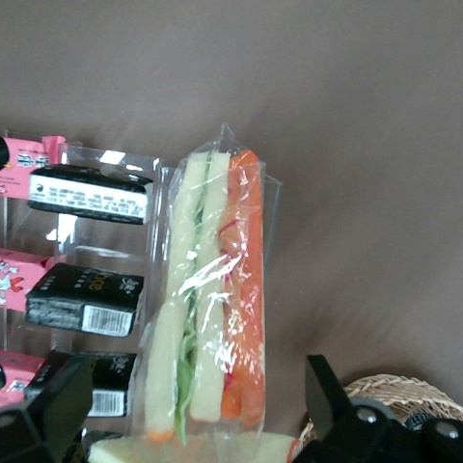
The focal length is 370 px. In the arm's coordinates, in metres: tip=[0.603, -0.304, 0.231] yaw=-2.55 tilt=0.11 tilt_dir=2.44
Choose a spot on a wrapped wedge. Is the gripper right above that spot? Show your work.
Wrapped wedge: pixel (210, 299)
Spot straight below the gripper: (202, 355)
Offset right in the image ≈ 0.004 m
Offset up in the image ≈ 0.019 m
Image right, in the arm's axes = (cos(yaw), sin(yaw)) = (cos(-2.55), sin(-2.55)) = (-0.830, -0.558)
Image up, in the arm's axes = (-sin(yaw), cos(yaw)) = (0.558, -0.830)
Move = offset right · image right + offset up · image up = 0.004 · (-0.830, -0.558) + 0.019 · (0.558, -0.830) = (0.007, -0.018) m
Goal = tip + move = (0.603, -0.304) + (0.007, -0.018) = (0.610, -0.322) m
Length of the move = √(0.007² + (-0.018)²) = 0.019 m
Lined up (within 0.02 m)? 0.019 < 0.02, so yes
